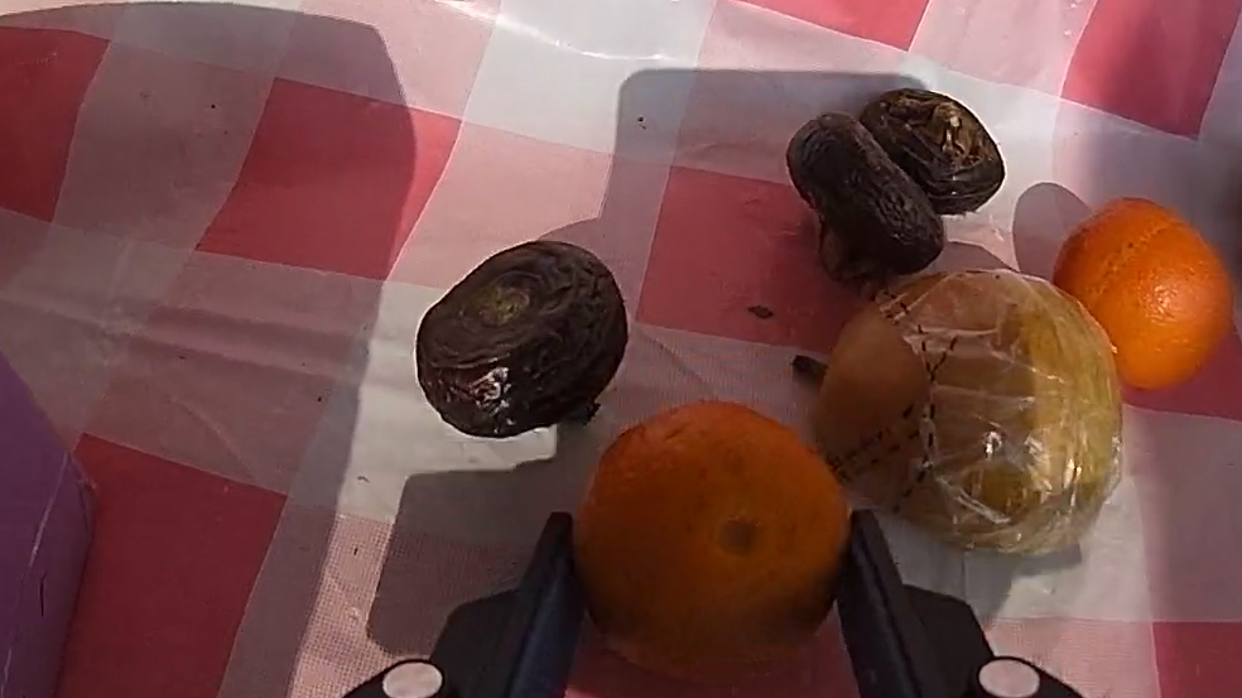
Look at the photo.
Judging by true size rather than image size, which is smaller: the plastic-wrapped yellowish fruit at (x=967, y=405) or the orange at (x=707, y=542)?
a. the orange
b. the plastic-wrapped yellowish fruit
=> a
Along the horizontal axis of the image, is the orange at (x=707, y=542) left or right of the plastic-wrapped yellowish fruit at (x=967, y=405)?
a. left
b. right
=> a
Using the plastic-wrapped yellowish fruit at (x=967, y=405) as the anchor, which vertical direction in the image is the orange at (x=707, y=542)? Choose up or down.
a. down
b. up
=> a
